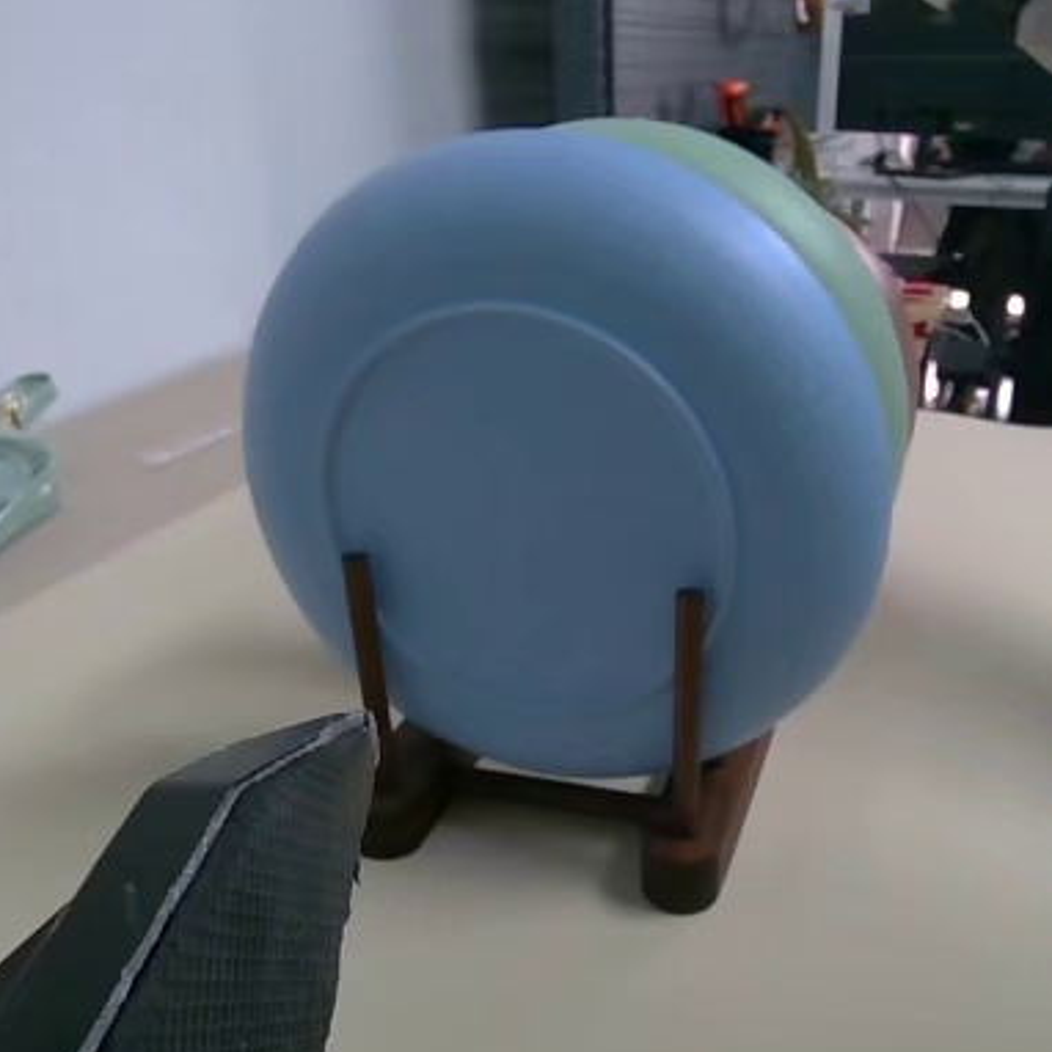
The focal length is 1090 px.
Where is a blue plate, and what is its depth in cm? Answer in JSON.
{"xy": [565, 455], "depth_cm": 26.0}
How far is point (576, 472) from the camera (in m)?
0.262
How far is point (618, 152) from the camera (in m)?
0.247
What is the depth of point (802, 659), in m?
0.275
